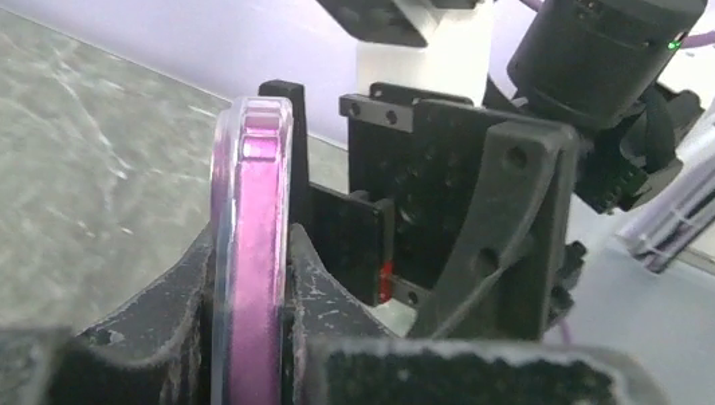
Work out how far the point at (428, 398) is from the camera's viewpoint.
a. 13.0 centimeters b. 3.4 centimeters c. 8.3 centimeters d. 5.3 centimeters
b. 3.4 centimeters
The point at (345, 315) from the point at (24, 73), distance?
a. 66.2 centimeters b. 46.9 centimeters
a. 66.2 centimeters
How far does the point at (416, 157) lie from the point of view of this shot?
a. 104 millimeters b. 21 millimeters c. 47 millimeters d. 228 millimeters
d. 228 millimeters
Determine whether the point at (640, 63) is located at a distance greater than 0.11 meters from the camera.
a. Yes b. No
a. Yes
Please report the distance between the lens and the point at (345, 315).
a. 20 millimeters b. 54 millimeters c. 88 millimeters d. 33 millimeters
c. 88 millimeters
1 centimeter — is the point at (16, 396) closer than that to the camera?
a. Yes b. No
b. No
